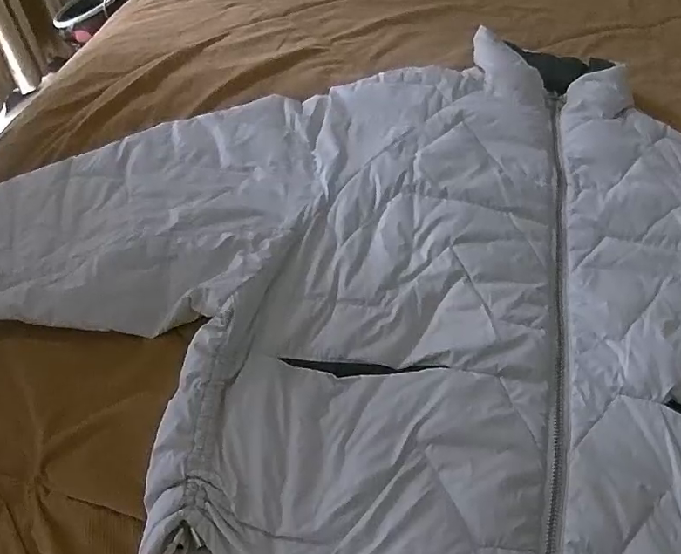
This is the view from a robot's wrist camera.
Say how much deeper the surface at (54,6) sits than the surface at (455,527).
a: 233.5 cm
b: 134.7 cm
b

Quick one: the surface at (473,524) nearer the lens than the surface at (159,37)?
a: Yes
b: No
a

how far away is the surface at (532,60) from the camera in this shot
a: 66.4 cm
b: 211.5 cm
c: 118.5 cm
a

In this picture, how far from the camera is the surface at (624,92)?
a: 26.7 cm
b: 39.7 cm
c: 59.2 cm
c

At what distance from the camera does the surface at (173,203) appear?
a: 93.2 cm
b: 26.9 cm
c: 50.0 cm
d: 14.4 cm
c

